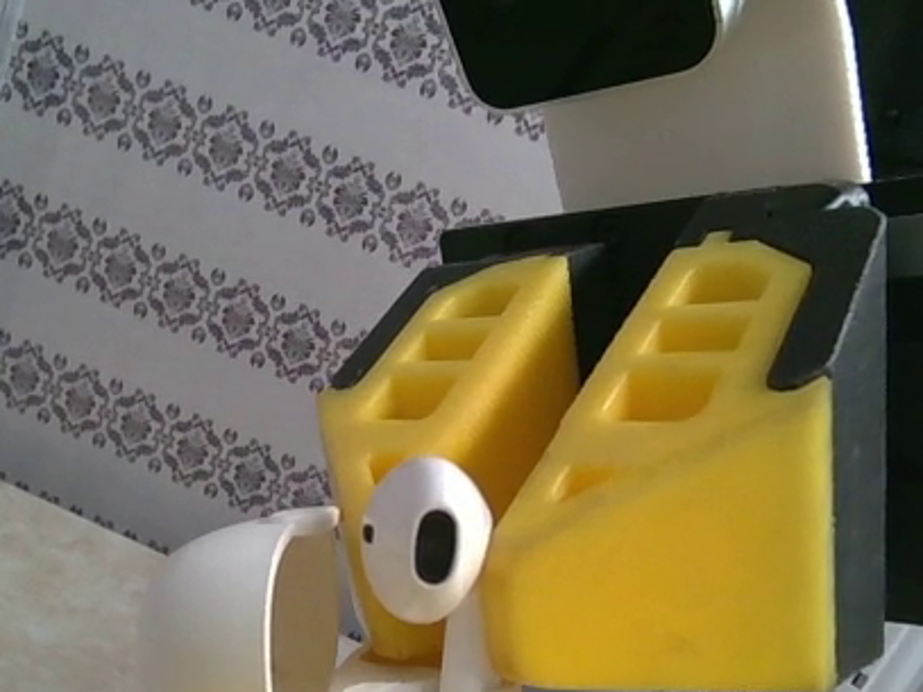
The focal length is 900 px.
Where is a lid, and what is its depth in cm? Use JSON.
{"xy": [241, 615], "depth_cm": 7.7}
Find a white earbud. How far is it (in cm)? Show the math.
Location: (429, 518)
Edge pixels: (398, 616), (450, 461)
Span in the image = sqrt((450 - 398)^2 + (616 - 461)^2) = 163 px
Actual span ≈ 1.5 cm
Distance from the camera = focal length * actual span / span in the image = 900 * 1.5 / 163 = 8.3 cm
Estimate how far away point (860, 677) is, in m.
0.454
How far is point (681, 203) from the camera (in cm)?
13.9
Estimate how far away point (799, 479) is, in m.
0.086
